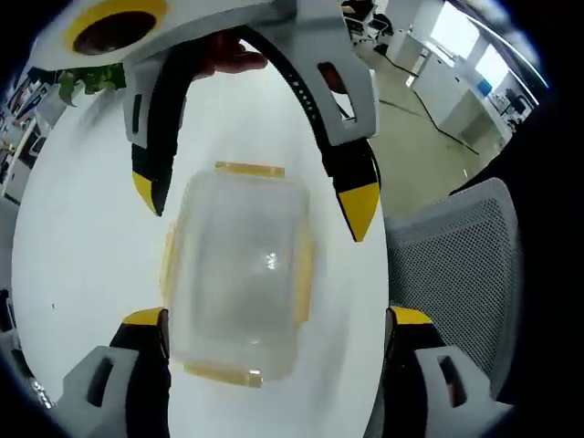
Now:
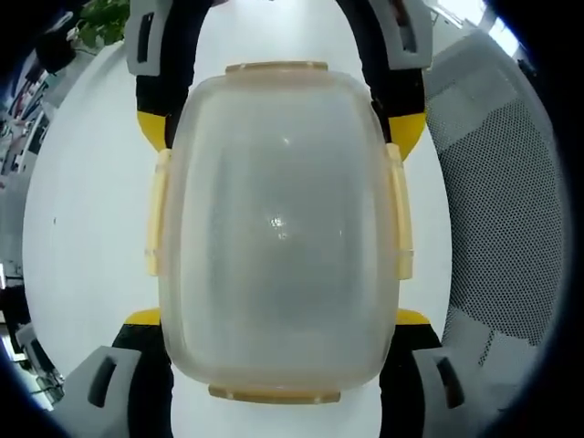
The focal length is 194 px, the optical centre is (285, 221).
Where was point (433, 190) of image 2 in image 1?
[372, 356]
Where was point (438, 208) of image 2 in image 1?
[372, 368]
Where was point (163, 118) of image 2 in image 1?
moved
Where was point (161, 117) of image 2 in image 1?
moved
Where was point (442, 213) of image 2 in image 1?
[375, 370]
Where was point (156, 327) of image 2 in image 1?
on the gripper
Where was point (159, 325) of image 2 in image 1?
on the gripper
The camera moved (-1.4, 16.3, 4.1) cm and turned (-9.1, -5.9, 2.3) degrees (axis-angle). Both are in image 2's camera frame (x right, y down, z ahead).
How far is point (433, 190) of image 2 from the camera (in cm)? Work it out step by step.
In image 1: (372, 356)
Lens distortion: too large to triangulate
Estimated depth ~ 14.8 cm
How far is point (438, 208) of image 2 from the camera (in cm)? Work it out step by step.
In image 1: (372, 368)
Lens distortion: too large to triangulate
Estimated depth ~ 14.5 cm
